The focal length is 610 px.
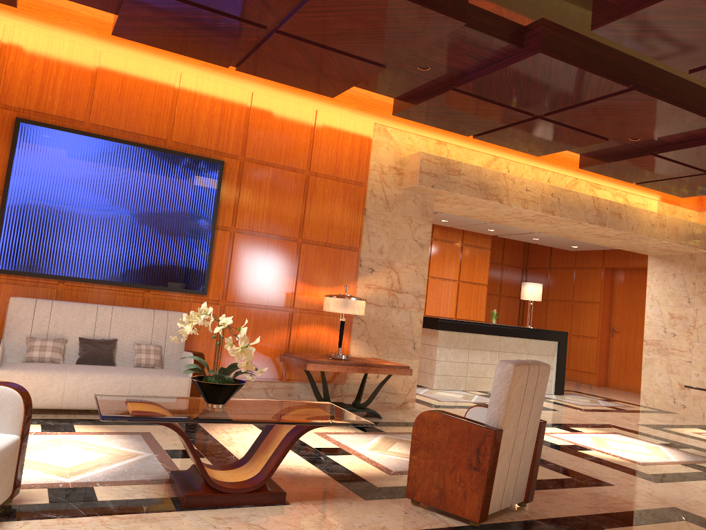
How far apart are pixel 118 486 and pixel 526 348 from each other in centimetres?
850

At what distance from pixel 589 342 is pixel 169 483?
40.0 ft

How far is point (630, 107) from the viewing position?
566cm

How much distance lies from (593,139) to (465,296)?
266 inches

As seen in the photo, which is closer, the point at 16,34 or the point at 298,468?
the point at 298,468

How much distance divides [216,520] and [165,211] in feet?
12.4

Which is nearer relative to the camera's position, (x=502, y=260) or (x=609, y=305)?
(x=609, y=305)

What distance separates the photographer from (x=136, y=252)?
20.1 ft

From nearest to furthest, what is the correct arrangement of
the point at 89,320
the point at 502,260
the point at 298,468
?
the point at 298,468, the point at 89,320, the point at 502,260

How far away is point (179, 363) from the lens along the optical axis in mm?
6021

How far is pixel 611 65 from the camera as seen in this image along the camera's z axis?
512 cm

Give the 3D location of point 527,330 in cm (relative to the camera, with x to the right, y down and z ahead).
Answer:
(305, 157, 1071)

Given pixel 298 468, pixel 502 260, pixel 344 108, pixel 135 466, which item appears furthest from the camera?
pixel 502 260

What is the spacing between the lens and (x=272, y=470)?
11.6ft

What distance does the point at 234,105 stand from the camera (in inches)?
266

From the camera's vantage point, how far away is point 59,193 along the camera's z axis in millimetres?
5827

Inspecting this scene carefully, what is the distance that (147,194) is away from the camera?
621 centimetres

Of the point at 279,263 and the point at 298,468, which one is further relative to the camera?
the point at 279,263

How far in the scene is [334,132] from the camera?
24.0ft

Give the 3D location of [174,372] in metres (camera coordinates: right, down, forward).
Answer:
(-1.68, 1.24, 5.75)

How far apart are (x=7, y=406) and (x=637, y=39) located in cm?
458

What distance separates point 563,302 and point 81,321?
1192 cm

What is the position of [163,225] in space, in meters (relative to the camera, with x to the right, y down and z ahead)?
(-1.95, -0.16, 6.27)
